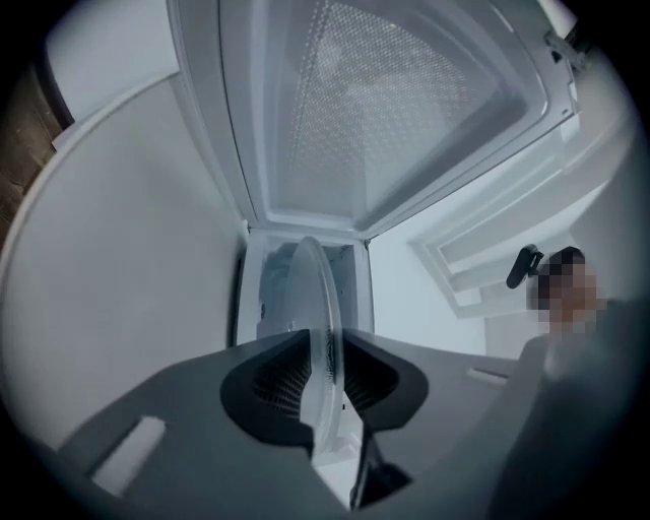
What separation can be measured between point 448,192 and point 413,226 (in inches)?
26.72

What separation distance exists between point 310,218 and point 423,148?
0.17m

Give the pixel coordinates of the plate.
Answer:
[311,284]

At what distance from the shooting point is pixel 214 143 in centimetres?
9.1

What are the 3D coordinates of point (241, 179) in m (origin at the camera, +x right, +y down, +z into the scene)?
(-0.085, -0.082, 0.140)

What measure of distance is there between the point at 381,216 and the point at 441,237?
3.084ft

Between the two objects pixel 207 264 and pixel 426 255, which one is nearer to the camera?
pixel 207 264

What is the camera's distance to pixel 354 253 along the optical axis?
0.30 metres

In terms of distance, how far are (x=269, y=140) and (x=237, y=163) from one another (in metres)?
0.04

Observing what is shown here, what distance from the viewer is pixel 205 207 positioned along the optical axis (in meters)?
0.13

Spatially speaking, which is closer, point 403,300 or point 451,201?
point 451,201

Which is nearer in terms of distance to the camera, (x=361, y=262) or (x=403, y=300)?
(x=361, y=262)

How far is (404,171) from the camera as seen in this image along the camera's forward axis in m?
0.12

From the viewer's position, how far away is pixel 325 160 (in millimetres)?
120

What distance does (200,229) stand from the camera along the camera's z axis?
0.13 m

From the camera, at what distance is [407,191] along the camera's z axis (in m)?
0.15

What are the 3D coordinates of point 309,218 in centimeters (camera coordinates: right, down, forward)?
(-2.1, -5.9, 23.1)

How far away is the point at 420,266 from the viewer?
2.836ft
